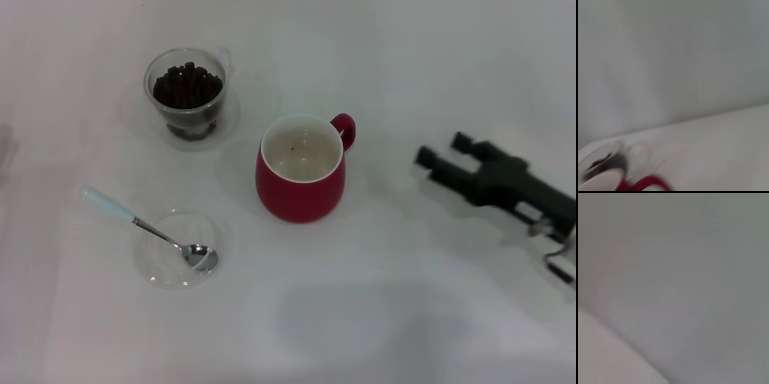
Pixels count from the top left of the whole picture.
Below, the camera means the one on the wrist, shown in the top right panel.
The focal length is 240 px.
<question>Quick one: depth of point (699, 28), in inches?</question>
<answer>18.5</answer>
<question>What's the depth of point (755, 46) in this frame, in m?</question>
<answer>0.447</answer>
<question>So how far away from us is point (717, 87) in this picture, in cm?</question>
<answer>52.2</answer>
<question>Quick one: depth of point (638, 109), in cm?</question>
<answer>64.9</answer>
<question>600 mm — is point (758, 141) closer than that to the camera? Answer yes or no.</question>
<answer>Yes</answer>
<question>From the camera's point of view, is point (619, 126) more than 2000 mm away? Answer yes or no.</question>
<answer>No</answer>
